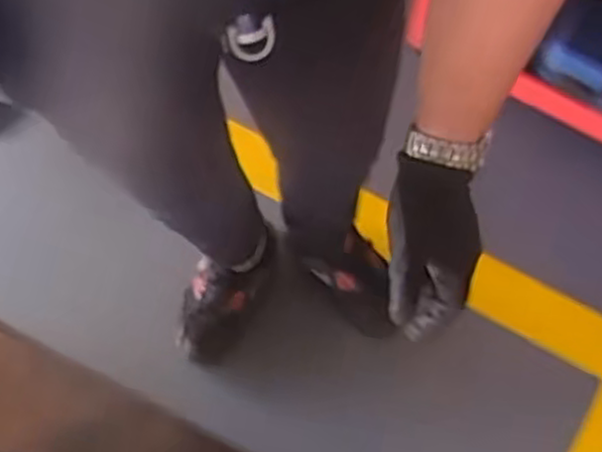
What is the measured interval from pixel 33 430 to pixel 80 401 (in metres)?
0.034

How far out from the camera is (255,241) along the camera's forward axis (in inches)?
47.88

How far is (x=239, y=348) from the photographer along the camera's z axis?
4.263 ft

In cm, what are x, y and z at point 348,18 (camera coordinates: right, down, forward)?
(7.3, -31.9, 121.0)

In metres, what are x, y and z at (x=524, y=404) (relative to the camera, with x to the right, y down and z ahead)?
(0.398, 0.322, 1.306)

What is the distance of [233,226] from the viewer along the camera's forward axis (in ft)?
3.681

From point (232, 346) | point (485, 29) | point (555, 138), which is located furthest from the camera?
point (555, 138)

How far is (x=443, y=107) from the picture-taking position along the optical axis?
57.2 centimetres

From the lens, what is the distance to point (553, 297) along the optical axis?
1.540 meters

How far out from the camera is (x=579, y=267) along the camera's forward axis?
162.4cm

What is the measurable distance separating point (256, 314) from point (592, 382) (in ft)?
2.008

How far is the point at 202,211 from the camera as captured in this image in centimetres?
106.6

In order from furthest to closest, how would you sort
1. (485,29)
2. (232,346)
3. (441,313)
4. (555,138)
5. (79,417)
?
1. (555,138)
2. (232,346)
3. (441,313)
4. (485,29)
5. (79,417)

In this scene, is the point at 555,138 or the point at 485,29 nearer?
the point at 485,29

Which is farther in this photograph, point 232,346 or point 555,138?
point 555,138

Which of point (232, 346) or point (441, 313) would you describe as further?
point (232, 346)

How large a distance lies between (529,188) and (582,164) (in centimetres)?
13.7

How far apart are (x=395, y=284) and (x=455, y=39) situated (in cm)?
18.3

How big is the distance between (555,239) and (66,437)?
140.2 cm

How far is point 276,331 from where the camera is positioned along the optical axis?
4.382ft

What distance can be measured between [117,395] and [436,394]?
3.153ft

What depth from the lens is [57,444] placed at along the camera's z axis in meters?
0.452

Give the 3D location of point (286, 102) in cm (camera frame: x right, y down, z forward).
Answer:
(-2.5, -19.7, 124.8)
